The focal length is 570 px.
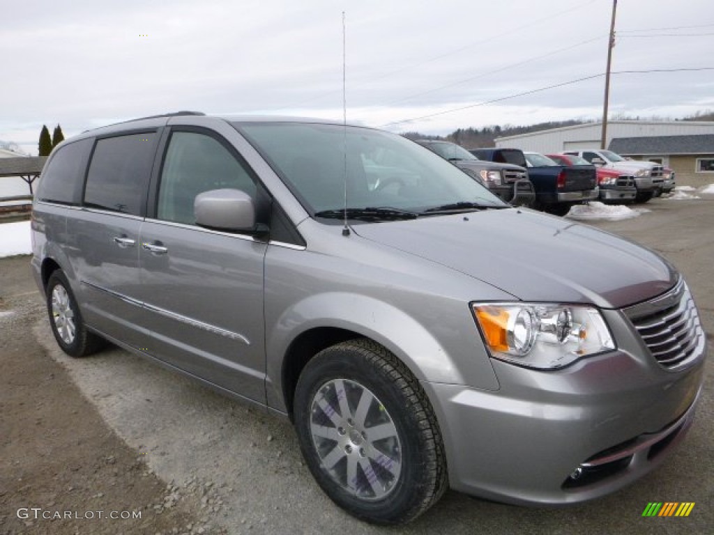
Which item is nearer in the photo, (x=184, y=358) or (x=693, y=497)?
(x=693, y=497)

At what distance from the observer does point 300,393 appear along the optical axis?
244 centimetres

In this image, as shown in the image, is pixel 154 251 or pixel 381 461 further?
pixel 154 251

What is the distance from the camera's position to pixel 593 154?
802 inches

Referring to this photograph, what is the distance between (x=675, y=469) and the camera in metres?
2.62

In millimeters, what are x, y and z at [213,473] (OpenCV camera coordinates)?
(-700, 1002, 2752)

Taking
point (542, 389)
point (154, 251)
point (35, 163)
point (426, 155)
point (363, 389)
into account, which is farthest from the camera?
point (35, 163)

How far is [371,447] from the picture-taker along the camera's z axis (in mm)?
2221

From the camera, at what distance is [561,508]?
6.31ft

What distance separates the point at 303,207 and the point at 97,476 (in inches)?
65.5

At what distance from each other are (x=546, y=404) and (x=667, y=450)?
2.31ft

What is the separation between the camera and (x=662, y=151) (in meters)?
48.3

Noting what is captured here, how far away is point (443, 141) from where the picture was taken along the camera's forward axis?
44.9ft

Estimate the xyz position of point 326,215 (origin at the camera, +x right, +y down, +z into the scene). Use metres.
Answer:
(-0.14, -0.23, 2.54)

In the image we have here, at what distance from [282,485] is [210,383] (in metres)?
0.70

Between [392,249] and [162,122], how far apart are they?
6.35ft

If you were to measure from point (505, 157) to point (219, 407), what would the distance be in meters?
12.1

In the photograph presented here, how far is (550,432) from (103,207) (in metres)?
3.10

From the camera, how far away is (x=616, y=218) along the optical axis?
45.5 ft

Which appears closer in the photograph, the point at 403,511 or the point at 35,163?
the point at 403,511

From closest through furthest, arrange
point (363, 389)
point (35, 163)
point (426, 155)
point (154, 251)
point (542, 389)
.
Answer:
point (542, 389)
point (363, 389)
point (154, 251)
point (426, 155)
point (35, 163)

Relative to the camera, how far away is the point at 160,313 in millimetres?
3164

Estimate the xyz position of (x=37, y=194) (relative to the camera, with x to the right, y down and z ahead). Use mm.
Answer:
(-2713, -618, 4801)
